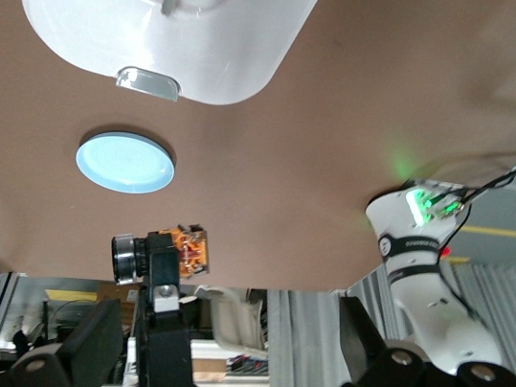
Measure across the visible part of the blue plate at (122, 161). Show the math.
Real size ~ 18.4 cm
Opposite edges: (77, 162), (172, 162)
Size in the image = 172 - 77 = 95 px
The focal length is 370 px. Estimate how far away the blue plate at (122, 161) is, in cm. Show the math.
Distance = focal length * real size / size in the image = 370 * 18.4 / 95 = 71.7 cm
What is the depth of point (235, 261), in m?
1.15
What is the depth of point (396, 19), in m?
0.50
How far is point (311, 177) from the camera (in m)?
0.80
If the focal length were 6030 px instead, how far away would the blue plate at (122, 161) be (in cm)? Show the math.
Distance = focal length * real size / size in the image = 6030 * 18.4 / 95 = 1167.9 cm
